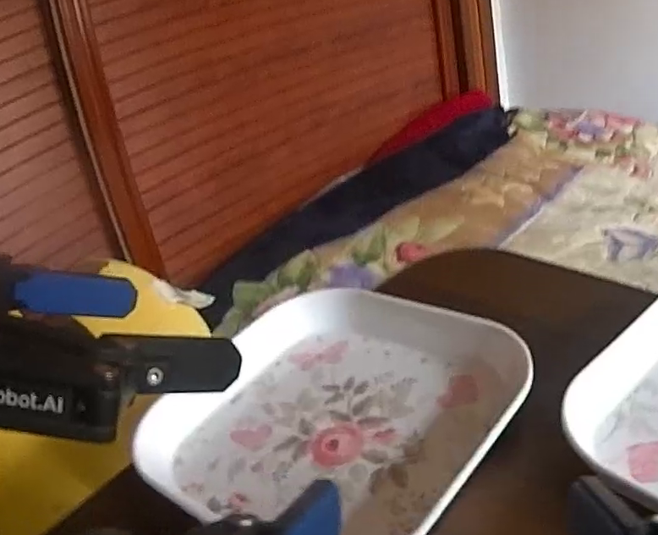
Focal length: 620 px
Q1. How long would a straight line from the yellow plush toy at (24, 459) to the wooden sliding door at (117, 44) be?
a. 22.0 centimeters
b. 46.4 centimeters
c. 97.8 centimeters
d. 206.2 centimeters
A1. b

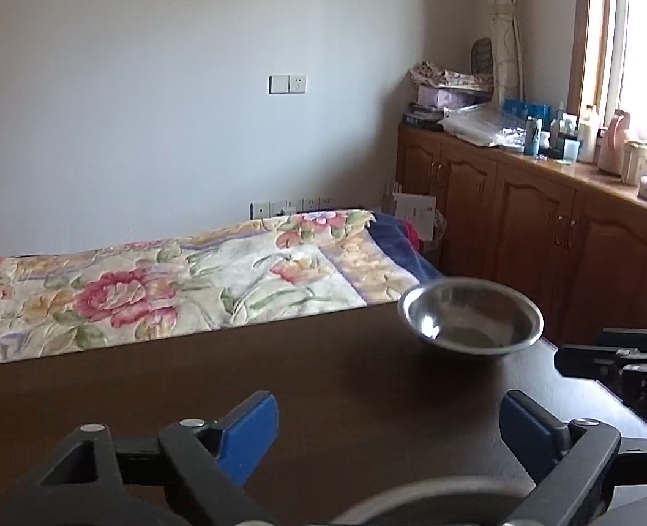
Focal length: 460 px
Q2. How long would a straight line from the spot at pixel (152, 209) to the bowl at (472, 319) be?
a. 178.3 centimeters
b. 263.6 centimeters
c. 120.6 centimeters
A2. a

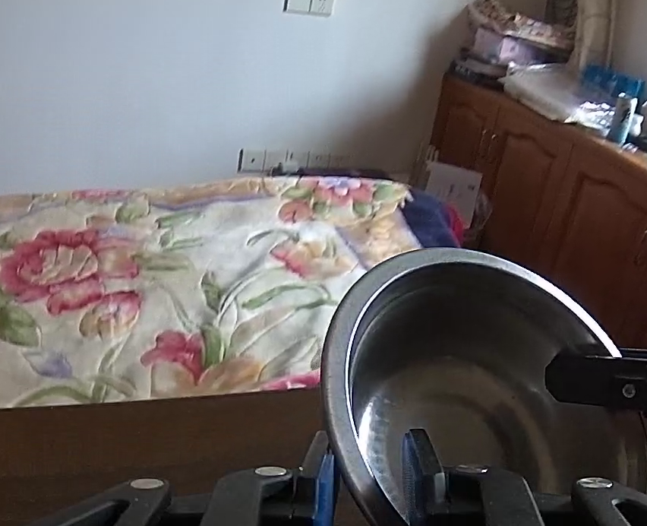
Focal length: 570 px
Q3. How long would a straight line from the spot at pixel (52, 146) to the held steel bowl at (485, 363) be?
a. 1804.4 centimeters
b. 185.3 centimeters
c. 395.7 centimeters
d. 845.0 centimeters
A3. b

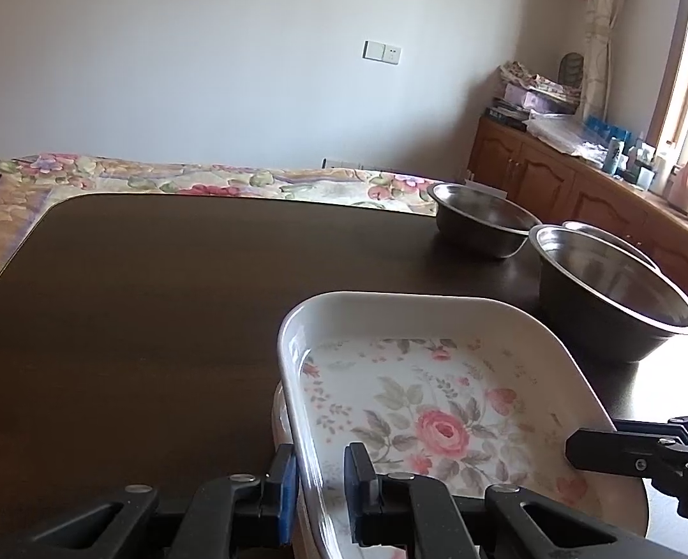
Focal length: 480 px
Q4. How long would a straight line from the floral dish at (424, 408) to the dark table at (131, 318) be?
a. 8.5 centimeters
b. 4.1 centimeters
c. 17.8 centimeters
A4. c

